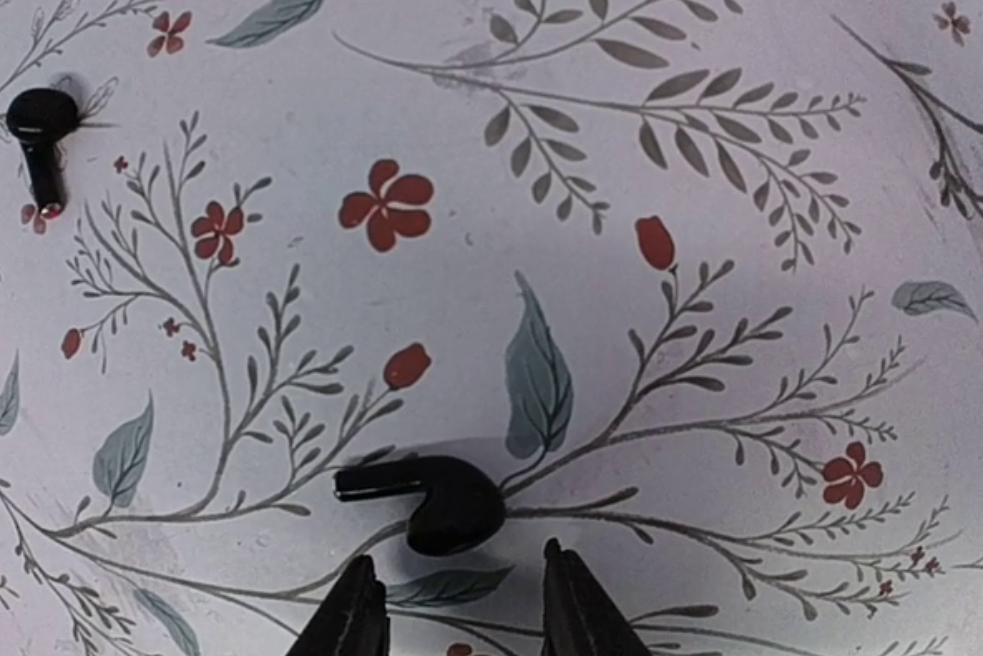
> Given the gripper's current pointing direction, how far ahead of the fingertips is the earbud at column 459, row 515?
It's 0.8 centimeters.
